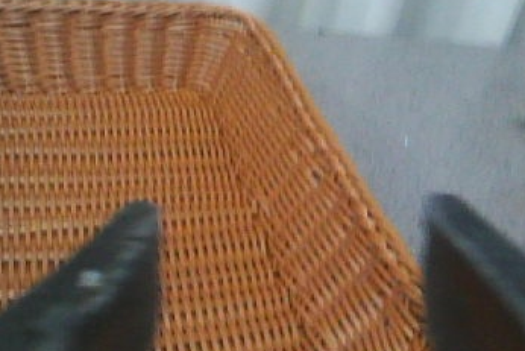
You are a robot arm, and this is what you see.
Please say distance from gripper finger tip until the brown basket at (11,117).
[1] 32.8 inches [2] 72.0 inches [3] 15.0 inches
[3]

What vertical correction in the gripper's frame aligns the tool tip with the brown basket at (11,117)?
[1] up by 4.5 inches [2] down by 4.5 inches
[2]

